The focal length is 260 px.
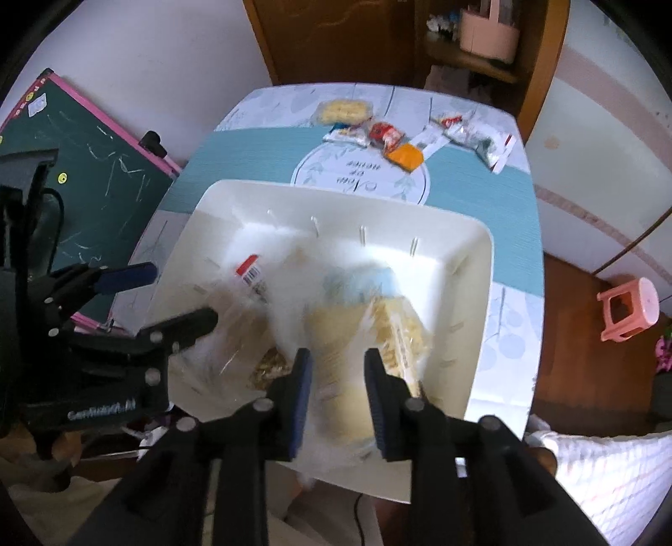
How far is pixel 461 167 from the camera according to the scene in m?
0.332

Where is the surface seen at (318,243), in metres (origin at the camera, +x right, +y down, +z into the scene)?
(-0.022, -0.057, 0.315)

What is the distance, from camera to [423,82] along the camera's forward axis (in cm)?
92.2

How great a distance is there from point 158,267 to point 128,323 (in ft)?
0.373

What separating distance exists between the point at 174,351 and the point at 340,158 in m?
0.359

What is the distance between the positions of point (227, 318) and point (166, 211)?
1.025 feet

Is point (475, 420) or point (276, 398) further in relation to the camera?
point (475, 420)

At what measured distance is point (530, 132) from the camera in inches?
18.70

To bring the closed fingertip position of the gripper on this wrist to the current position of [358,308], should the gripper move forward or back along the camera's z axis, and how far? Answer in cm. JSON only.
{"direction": "forward", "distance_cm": 9.2}

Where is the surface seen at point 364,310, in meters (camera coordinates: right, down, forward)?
(0.024, 0.018, 0.220)

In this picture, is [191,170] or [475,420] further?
[191,170]

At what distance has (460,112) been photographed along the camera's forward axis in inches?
15.12

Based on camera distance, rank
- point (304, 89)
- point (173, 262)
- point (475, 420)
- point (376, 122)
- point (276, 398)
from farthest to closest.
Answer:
point (304, 89)
point (376, 122)
point (173, 262)
point (475, 420)
point (276, 398)

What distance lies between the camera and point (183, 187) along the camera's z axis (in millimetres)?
409

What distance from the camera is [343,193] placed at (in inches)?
9.30

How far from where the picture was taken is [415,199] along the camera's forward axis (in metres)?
0.321

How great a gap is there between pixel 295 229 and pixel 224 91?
1195 mm

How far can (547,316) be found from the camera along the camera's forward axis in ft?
2.795

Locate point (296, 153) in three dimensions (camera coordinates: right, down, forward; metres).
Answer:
(-0.069, -0.230, 0.387)

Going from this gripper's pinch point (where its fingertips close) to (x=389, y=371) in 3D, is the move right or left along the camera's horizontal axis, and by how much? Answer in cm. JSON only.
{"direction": "right", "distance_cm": 4.2}

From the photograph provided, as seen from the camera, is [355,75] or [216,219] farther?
[355,75]

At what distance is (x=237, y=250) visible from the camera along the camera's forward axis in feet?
1.085

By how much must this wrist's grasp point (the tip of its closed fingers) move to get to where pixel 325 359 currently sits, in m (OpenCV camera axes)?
(-0.011, 0.023, 0.082)

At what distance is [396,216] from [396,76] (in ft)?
4.270

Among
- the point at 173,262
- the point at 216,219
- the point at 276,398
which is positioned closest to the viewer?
the point at 276,398

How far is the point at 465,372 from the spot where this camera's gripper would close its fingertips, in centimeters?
11.7
